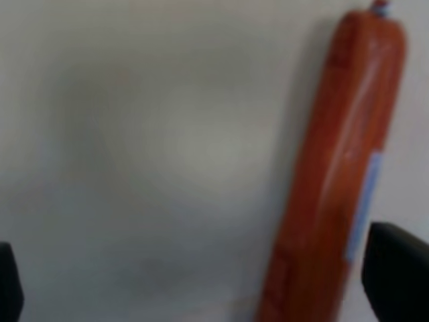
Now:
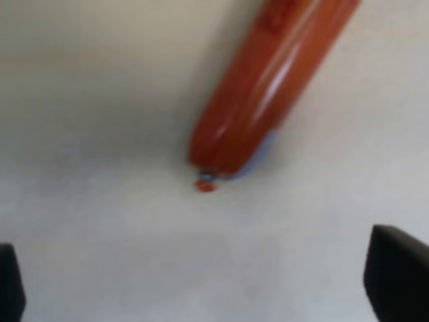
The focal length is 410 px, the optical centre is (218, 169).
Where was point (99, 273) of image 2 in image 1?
out of view
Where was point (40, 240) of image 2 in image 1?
out of view
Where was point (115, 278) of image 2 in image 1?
out of view
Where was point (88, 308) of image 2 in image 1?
out of view
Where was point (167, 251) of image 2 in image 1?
out of view
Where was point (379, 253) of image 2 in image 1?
on the gripper
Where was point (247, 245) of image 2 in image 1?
out of view
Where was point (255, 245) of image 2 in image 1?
out of view
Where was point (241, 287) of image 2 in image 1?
out of view
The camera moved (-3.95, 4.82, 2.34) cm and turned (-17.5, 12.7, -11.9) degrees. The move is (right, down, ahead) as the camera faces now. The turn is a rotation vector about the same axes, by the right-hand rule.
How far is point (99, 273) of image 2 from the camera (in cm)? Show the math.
Same point in image 1: out of view, so can't triangulate
Depth ≈ 17.8 cm
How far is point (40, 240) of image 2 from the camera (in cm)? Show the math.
Same point in image 1: out of view, so can't triangulate
Depth ≈ 17.4 cm
